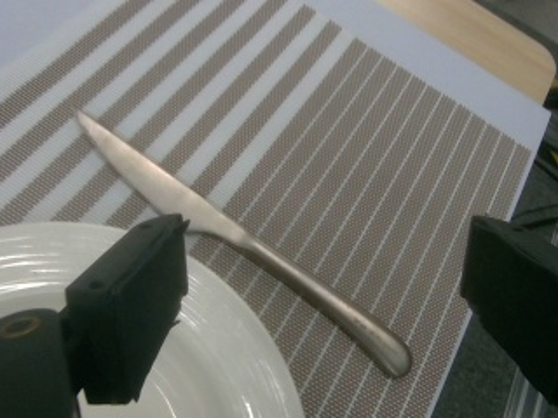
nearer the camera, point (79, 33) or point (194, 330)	point (194, 330)
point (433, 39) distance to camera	11 in
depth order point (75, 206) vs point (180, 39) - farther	point (180, 39)
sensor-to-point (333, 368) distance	8 in
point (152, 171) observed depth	9 in
